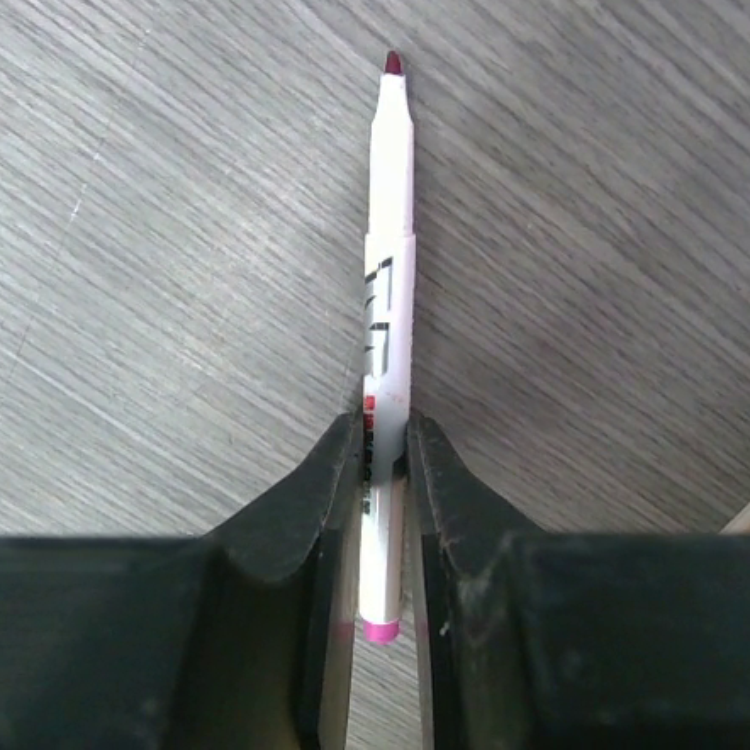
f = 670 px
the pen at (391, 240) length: 13 cm
